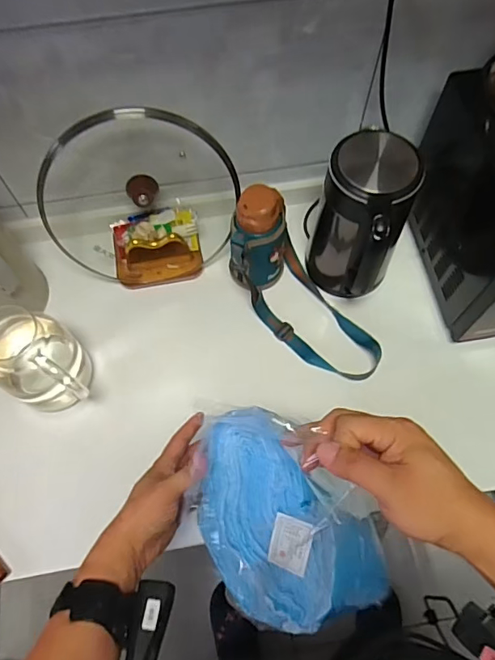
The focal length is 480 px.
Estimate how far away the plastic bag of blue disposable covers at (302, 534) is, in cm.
50.6
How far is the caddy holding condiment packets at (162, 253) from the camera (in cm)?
87.0
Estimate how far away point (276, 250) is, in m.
0.69
